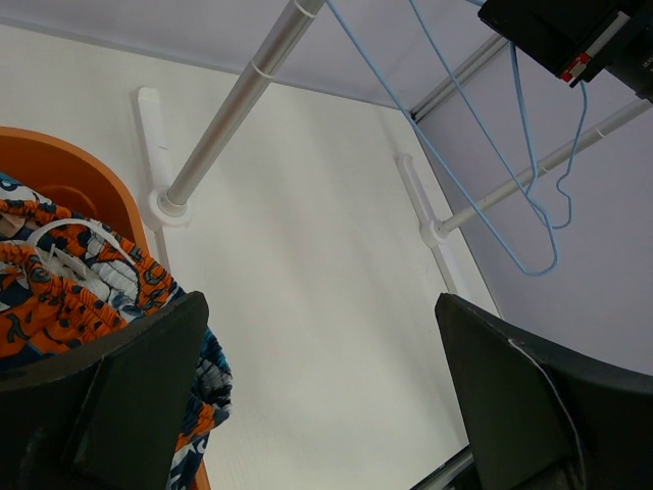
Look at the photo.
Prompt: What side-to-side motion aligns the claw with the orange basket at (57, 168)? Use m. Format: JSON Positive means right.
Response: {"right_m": -0.210}

